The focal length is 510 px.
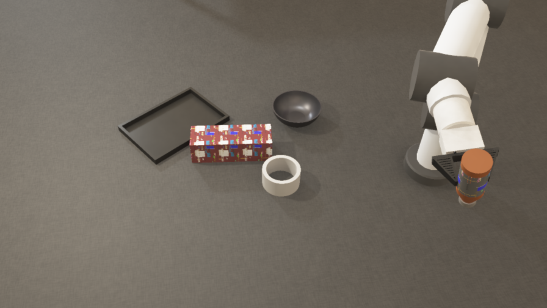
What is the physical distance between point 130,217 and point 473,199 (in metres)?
0.75

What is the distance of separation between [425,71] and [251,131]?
0.50m

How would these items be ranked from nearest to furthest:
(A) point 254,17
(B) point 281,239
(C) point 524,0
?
(B) point 281,239, (A) point 254,17, (C) point 524,0

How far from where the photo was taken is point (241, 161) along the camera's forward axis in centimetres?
131.4

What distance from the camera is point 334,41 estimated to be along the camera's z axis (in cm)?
170.9

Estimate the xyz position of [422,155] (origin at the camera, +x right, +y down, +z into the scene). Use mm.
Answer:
(368, 4, 1254)

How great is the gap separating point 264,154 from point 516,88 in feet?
2.71

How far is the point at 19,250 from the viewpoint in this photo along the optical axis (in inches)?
44.04

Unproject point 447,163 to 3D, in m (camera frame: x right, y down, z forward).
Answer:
(0.300, 0.016, 0.878)

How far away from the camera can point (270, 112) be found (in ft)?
4.76

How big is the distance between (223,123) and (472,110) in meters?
0.65

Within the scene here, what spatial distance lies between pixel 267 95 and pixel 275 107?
0.09m

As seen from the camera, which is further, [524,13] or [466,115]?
[524,13]

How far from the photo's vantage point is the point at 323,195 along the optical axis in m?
1.24

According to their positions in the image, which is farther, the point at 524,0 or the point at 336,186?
the point at 524,0

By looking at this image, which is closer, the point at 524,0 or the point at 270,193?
the point at 270,193

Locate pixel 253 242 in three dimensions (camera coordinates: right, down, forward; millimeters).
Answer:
(-45, 200, 1145)

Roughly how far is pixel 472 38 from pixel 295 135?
54.4 centimetres

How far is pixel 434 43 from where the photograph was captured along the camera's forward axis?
1714 mm

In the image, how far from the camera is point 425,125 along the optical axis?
3.803 ft

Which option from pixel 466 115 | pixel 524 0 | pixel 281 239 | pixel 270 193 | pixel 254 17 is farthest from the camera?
pixel 524 0

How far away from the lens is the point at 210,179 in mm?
1273

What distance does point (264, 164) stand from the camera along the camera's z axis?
124.6 centimetres
